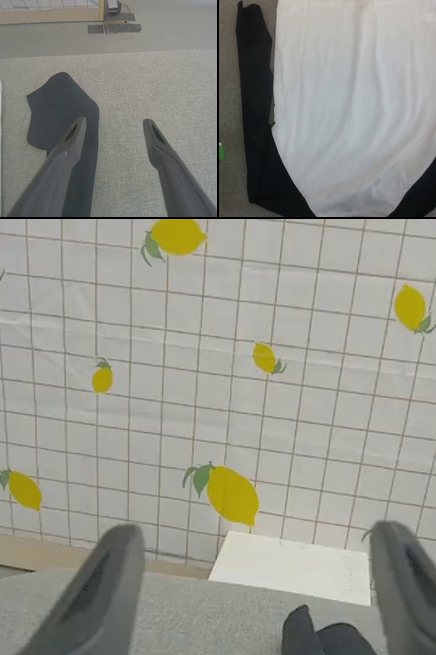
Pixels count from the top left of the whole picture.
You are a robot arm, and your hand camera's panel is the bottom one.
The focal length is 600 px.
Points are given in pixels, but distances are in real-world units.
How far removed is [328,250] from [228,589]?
1.733ft

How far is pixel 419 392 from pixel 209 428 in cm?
29.5

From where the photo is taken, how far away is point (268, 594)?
1.280 ft

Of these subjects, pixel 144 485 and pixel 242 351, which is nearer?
pixel 242 351

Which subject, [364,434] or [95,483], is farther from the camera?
[95,483]

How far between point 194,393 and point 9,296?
295mm

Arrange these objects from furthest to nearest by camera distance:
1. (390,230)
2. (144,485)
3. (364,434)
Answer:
(144,485), (364,434), (390,230)

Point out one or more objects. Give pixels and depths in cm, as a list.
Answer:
- lemon-patterned tiled screen [308,364]: 83.0 cm
- white box [296,570]: 83.7 cm

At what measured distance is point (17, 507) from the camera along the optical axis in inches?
39.03

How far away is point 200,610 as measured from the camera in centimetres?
36.9

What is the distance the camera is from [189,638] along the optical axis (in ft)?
1.11

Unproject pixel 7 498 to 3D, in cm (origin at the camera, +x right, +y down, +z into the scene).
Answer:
(-34.5, 10.1, 98.9)

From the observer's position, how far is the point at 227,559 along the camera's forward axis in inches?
33.69

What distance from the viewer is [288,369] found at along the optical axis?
0.84m

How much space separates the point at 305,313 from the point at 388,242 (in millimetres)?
131

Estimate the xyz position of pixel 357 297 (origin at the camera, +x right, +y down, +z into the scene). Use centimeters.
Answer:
(17.9, -17.9, 79.3)

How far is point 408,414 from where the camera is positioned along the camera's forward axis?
2.703ft

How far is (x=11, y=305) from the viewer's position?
2.895ft
